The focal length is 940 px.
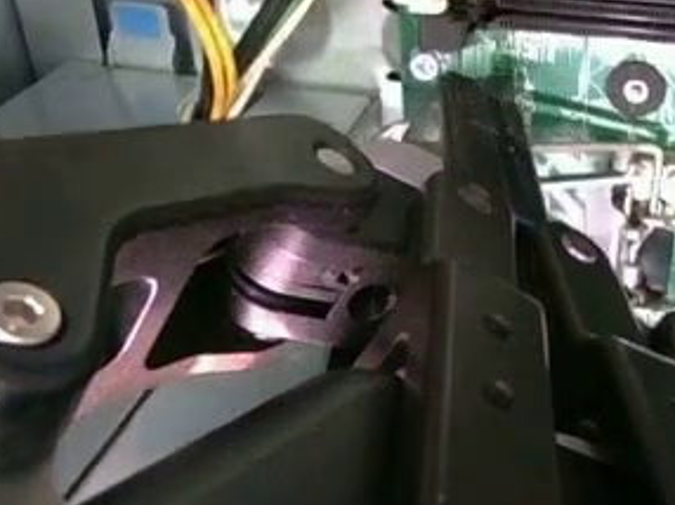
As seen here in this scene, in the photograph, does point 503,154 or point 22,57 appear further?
point 22,57

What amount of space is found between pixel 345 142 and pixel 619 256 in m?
0.10

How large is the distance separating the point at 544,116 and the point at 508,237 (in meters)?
0.08

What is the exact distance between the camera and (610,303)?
0.12m

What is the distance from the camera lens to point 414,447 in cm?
7.6

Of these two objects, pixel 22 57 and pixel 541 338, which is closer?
pixel 541 338

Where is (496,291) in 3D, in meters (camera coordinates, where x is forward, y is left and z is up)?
(0.098, -0.017, -0.004)

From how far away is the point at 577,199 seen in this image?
0.635ft

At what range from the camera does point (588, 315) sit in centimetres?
11.1

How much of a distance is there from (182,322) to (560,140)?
4.41 inches

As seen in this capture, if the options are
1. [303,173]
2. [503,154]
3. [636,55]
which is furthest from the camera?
[636,55]

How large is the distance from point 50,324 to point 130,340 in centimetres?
2.6

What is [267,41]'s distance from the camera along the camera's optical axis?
0.20 meters

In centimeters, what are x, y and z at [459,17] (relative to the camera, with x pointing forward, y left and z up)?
(16.8, -2.2, 4.3)

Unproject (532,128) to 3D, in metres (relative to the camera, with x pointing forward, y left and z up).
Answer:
(0.196, -0.042, 0.026)

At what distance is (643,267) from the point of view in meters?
0.20

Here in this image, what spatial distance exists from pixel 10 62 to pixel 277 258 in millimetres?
167

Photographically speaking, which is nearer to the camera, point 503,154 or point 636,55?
point 503,154

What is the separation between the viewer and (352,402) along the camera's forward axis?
0.08m

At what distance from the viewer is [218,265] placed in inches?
4.50

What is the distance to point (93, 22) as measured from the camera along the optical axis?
236mm

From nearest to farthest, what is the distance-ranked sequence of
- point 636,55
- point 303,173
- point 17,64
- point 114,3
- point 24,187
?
1. point 24,187
2. point 303,173
3. point 636,55
4. point 114,3
5. point 17,64
